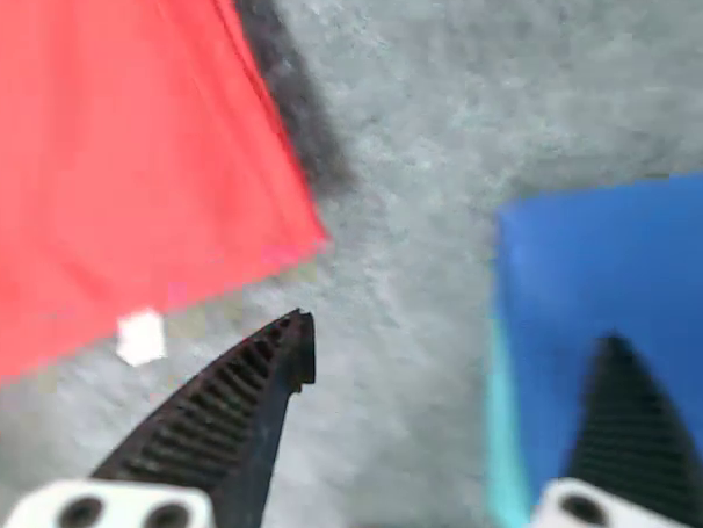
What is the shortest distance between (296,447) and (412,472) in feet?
0.175

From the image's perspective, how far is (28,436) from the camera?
0.828ft

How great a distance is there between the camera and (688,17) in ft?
0.573

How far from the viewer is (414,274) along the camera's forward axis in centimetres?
20.9

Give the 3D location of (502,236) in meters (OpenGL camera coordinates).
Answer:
(0.055, 0.010, -0.193)

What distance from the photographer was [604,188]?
0.175 m

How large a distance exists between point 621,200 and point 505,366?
3.01 inches

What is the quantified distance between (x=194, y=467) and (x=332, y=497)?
0.588 ft

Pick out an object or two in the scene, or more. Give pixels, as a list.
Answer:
- blue shirt (609,251)

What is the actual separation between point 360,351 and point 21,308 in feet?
0.479

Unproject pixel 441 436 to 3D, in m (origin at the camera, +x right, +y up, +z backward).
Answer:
(0.039, -0.076, -0.232)

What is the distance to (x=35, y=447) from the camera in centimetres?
25.4

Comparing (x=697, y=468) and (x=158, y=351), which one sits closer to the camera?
(x=697, y=468)

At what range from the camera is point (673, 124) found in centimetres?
18.6

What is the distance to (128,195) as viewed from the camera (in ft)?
0.672

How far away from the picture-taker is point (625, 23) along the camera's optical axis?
0.579 feet

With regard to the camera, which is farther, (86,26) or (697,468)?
(86,26)

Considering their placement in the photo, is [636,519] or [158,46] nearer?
[636,519]
